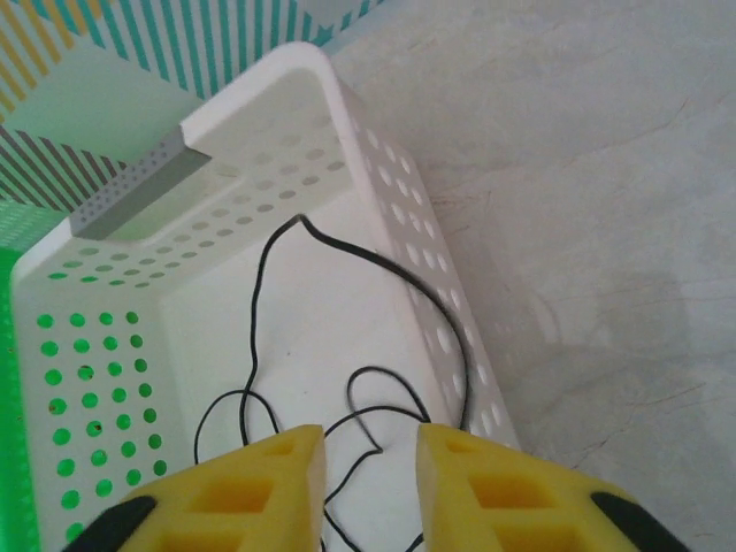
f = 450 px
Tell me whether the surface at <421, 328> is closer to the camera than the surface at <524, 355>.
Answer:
yep
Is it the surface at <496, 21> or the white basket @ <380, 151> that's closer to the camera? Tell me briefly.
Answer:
Going with the white basket @ <380, 151>.
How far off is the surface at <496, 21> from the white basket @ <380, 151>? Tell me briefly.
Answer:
Just about 10.3 centimetres.
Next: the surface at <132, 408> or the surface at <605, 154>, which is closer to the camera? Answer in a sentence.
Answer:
That's the surface at <605, 154>.
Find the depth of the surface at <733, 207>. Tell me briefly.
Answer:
About 14.9 centimetres.
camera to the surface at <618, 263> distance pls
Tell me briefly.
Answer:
Around 16.5 centimetres.
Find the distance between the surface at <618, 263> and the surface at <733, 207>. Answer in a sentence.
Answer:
It's about 3.8 centimetres.
